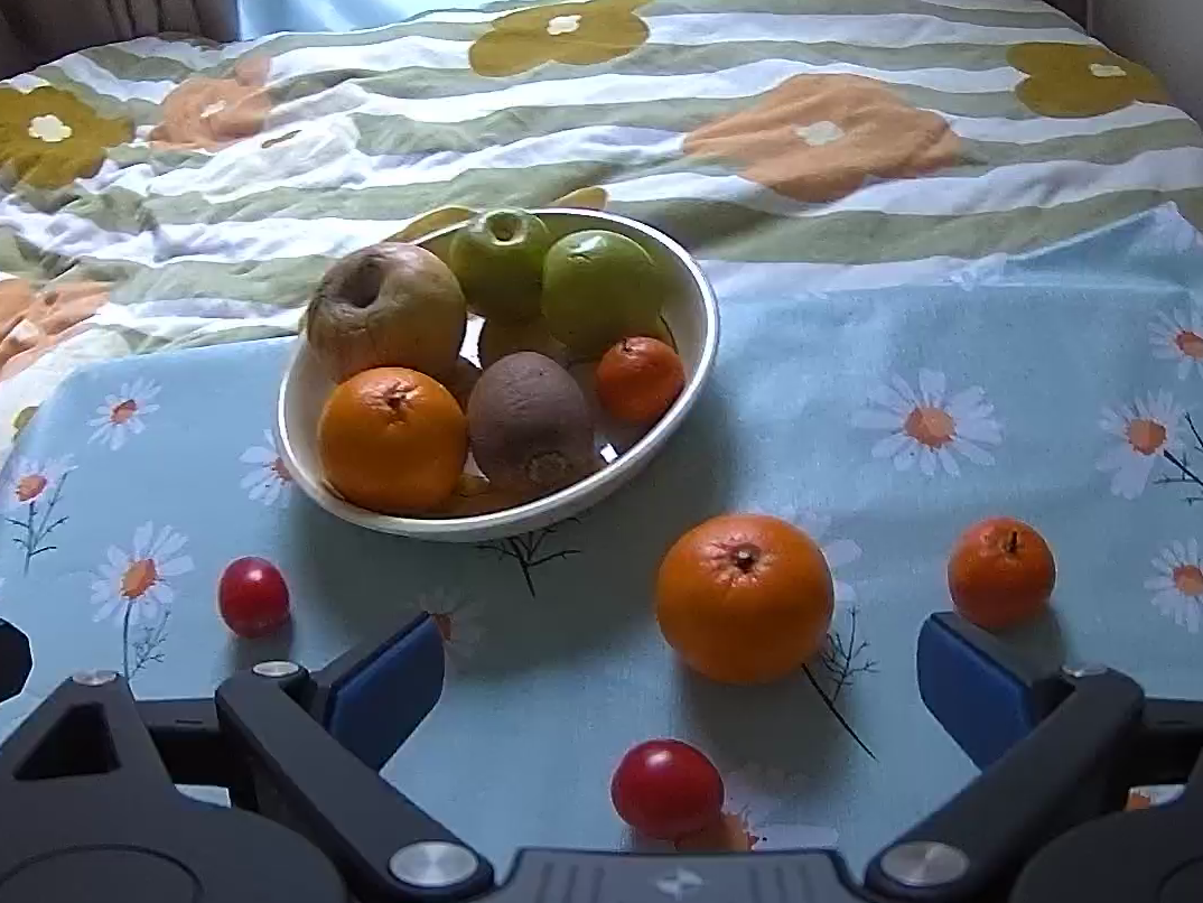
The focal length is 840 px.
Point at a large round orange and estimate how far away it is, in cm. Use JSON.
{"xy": [743, 593], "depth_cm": 24.9}
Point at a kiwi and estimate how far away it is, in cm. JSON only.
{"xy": [531, 430], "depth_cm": 30.6}
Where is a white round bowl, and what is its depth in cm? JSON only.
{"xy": [687, 309], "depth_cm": 36.5}
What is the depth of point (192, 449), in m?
0.375
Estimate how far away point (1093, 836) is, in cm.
5.6
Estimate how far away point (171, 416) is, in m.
0.395
